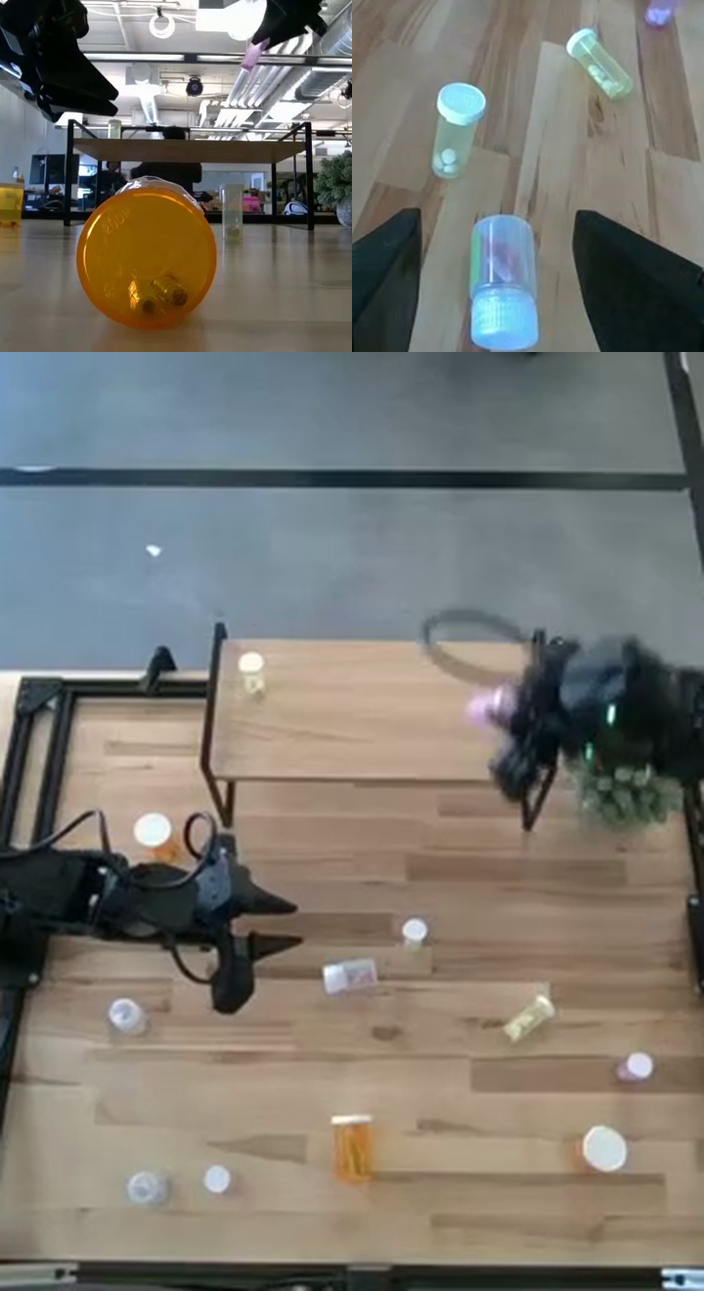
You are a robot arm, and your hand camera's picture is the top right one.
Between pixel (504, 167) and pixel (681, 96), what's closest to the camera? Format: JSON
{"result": "pixel (504, 167)"}

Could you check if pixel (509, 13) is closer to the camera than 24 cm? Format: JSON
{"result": false}

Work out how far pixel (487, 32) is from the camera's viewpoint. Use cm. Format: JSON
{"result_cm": 40.4}

